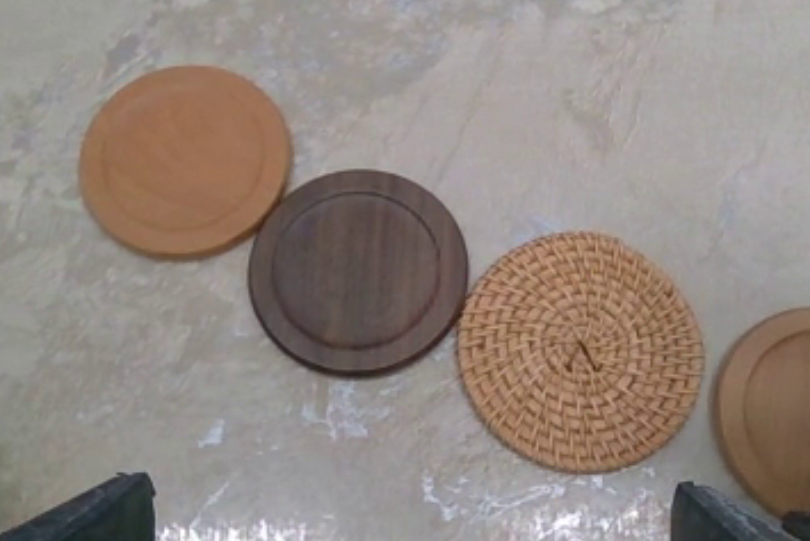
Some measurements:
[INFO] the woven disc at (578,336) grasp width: 9.5 cm
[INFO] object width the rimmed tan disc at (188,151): 8.8 cm
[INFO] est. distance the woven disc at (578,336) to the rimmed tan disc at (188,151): 18.2 cm
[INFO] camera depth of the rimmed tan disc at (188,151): 37.8 cm
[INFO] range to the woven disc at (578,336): 35.6 cm
